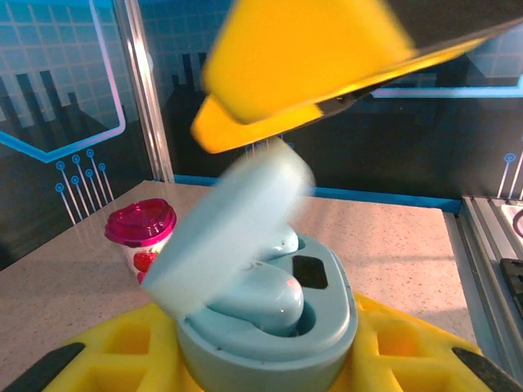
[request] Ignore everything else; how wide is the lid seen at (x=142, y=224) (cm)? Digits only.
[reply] 9.6
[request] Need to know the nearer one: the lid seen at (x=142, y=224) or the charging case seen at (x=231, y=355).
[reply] charging case
